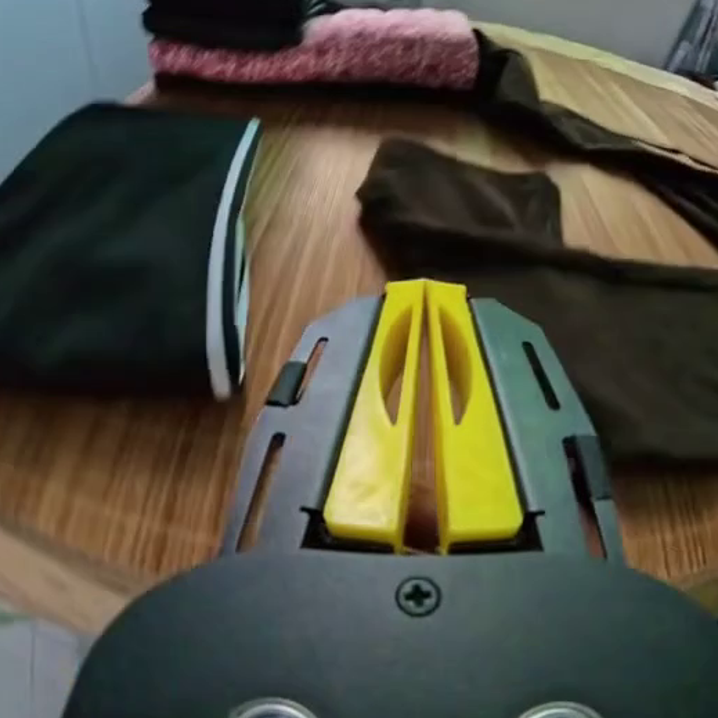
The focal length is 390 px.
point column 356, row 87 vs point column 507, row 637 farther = Point column 356, row 87.
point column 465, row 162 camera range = 42.7 cm.
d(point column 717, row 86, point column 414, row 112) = 178.5 cm.
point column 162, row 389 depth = 26.2 cm.
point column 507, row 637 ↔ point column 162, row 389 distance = 26.8 cm.
